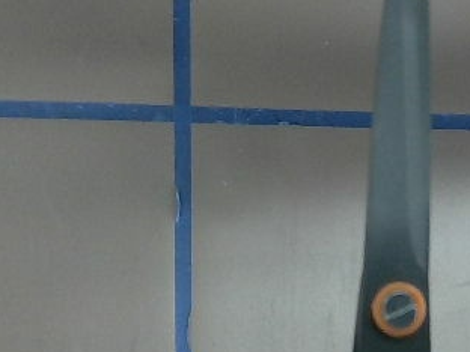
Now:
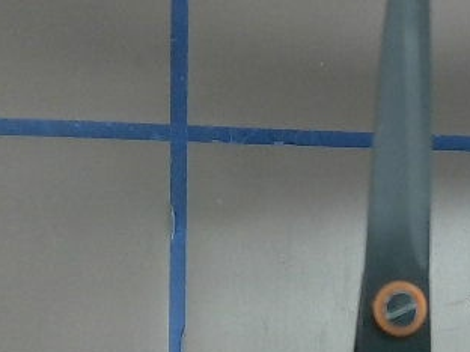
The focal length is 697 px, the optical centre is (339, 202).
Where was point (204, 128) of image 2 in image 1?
[207, 109]
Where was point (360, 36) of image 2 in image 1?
[365, 14]
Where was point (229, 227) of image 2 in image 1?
[234, 209]
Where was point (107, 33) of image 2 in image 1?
[109, 13]
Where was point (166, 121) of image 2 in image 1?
[169, 102]
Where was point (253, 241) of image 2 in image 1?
[259, 223]
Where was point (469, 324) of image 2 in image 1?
out of view
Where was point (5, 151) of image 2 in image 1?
[7, 134]
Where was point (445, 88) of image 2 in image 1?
[451, 65]
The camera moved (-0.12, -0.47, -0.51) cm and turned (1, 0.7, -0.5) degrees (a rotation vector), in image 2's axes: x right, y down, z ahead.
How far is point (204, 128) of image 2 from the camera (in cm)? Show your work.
Match in image 1: (207, 109)
Lens distortion: small
Corrected for the turn = (207, 109) rotated by (-1, -0.7, 0.5) degrees = (199, 120)
Disparity in y = 120 - 128 = -8 px, too small to triangulate
Depth by eye ~ 42.4 cm
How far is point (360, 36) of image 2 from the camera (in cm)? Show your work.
Match in image 1: (365, 14)
Lens distortion: small
Corrected for the turn = (365, 14) rotated by (-1, -0.7, 0.5) degrees = (358, 27)
Disparity in y = 27 - 36 = -9 px, too small to triangulate
Depth by eye ~ 43.3 cm
